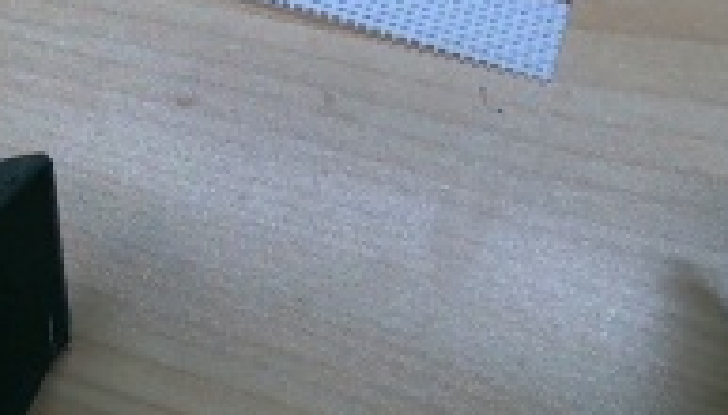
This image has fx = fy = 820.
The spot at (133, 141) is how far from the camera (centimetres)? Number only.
11.3
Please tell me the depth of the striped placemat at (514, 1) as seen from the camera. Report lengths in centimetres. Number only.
12.4
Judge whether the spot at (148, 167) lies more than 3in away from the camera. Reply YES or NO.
YES
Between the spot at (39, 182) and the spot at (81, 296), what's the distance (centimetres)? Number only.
2.7
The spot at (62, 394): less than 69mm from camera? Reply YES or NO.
NO
